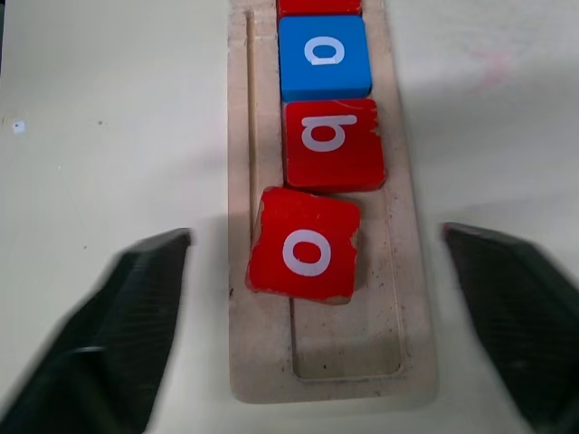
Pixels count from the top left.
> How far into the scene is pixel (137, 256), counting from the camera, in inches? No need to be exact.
approx. 3 inches
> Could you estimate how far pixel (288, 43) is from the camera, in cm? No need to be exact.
approx. 13 centimeters
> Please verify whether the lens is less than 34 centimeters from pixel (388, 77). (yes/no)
yes
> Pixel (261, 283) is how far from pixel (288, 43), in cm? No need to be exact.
approx. 9 centimeters
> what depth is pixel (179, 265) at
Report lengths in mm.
approx. 91 millimeters
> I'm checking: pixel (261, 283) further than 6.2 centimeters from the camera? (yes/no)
yes
